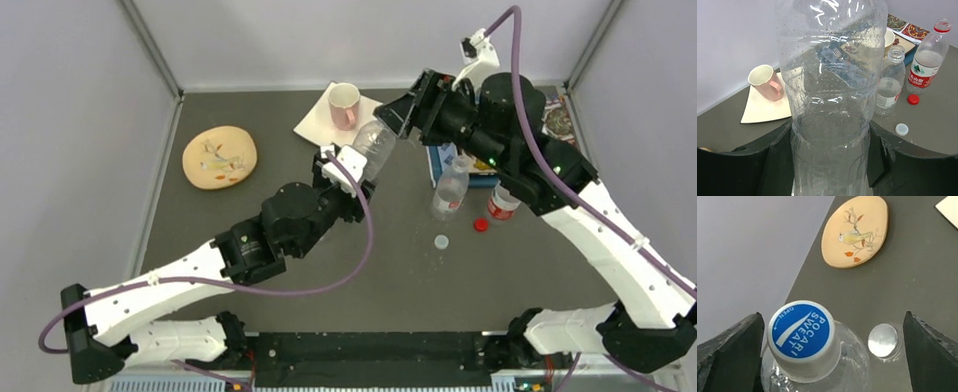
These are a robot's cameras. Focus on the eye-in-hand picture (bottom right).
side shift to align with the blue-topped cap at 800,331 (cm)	left by 1.3
